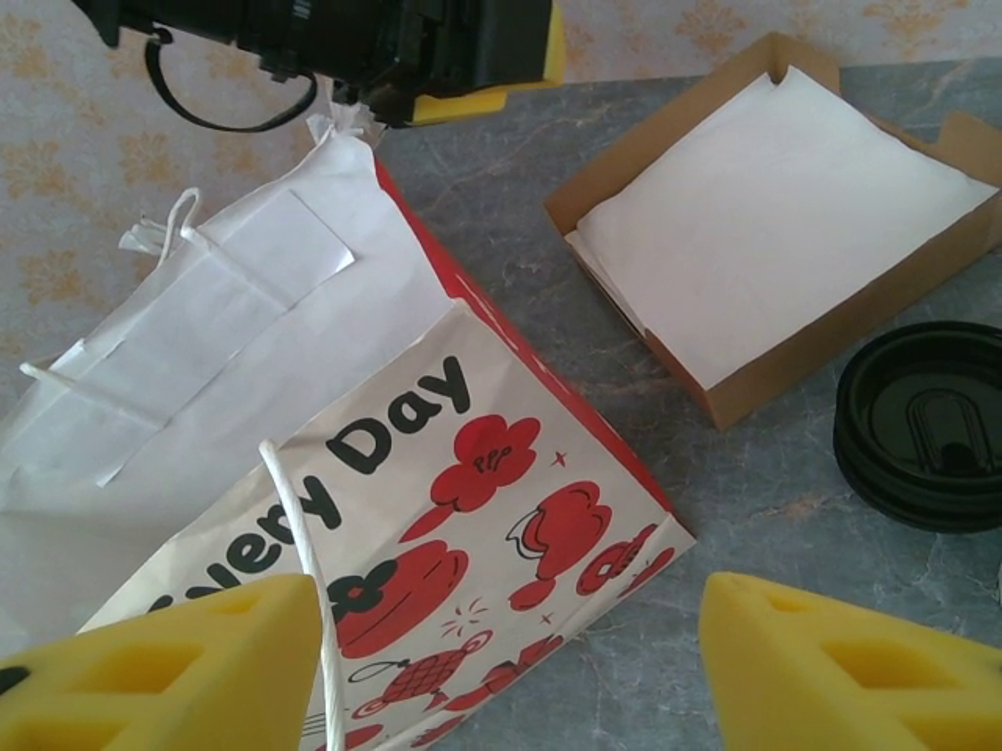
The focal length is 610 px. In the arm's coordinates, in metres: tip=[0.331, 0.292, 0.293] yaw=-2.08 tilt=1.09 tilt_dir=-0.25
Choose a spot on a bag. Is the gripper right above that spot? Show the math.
Bag: at (481, 515)
Where the gripper would land: (758, 711)
Offset right in the picture ~ -0.055 m
Offset up in the picture ~ 0.051 m
Picture right, in the arm's axes = (cos(yaw), sin(yaw)) = (cos(-2.08), sin(-2.08)) = (-0.487, -0.873)
Picture up, in the arm's axes = (-sin(yaw), cos(yaw)) = (0.873, -0.487)
Move = offset right * picture right + offset up * picture up = -0.055 * (-0.487, -0.873) + 0.051 * (0.873, -0.487) = (0.071, 0.023) m
Target = tip + move = (0.331, 0.292) + (0.071, 0.023) = (0.402, 0.315) m
Length of the move = sqrt(0.071**2 + 0.023**2) = 0.075 m
Lined up (within 0.02 m)? 0.075 >= 0.02, so no
